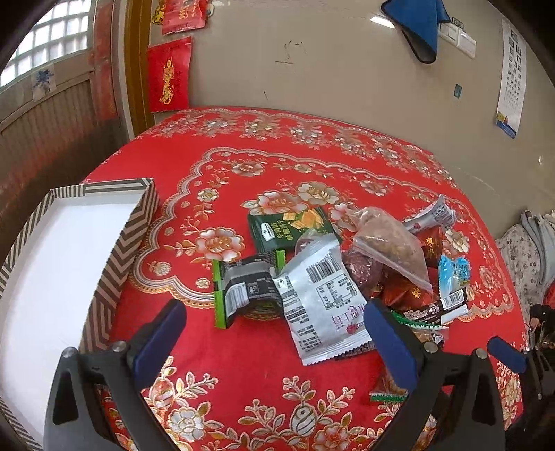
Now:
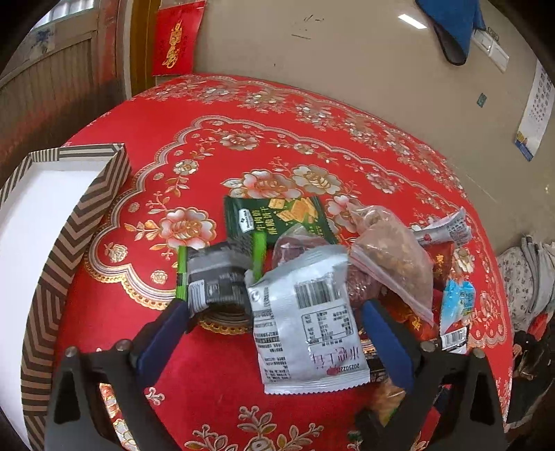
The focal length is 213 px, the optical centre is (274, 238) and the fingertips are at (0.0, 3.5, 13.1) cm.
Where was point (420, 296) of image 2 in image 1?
[416, 271]
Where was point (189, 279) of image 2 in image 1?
[229, 283]
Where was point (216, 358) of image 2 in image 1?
[260, 342]
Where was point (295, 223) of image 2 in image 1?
[306, 229]
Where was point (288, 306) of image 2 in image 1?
[306, 283]
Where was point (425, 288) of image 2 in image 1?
[418, 264]
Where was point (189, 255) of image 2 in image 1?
[227, 265]
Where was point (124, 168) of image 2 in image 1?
[154, 199]
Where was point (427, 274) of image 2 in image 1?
[417, 252]
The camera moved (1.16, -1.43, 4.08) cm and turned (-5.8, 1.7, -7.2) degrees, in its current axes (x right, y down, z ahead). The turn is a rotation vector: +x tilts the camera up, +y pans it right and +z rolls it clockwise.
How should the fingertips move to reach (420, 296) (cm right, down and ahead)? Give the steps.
In image 1: (416, 271)
Lens distortion: noticeable, but triangulation still works here
Corrected for the turn = (416, 271) rotated by (5.8, -1.7, 7.2) degrees = (401, 265)
Parallax in y = 265 - 296 = -31 px
Pixels from centre = 265 - 238 = 27 px
Depth = (focal length * move down - pixels from centre * move ahead) / parallax = (213 * (-1.43) - 27 * 4.08) / (-31) = (-304.59 - 110.16) / (-31) = -414.75 / (-31) = 13.4 cm
Right of the camera ~ 11.5 cm
Down from the camera ~ 4.5 cm
From the fingertips = (right, down, depth) - fingertips = (11.5, 4.5, 13.4) - (0.0, 3.5, 13.1) = (11.5, 1.0, 0.3) cm
If I closed now, would that point be between the fingertips? no
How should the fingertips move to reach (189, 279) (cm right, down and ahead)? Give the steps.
In image 1: (229, 283)
Lens distortion: too large to triangulate
Estimated depth ~ 11.5 cm
Right of the camera ~ -4.9 cm
Down from the camera ~ 2.4 cm
From the fingertips = (right, down, depth) - fingertips = (-4.9, 2.4, 11.5) - (0.0, 3.5, 13.1) = (-4.9, -1.1, -1.6) cm
If I closed now, would that point be between the fingertips? maybe
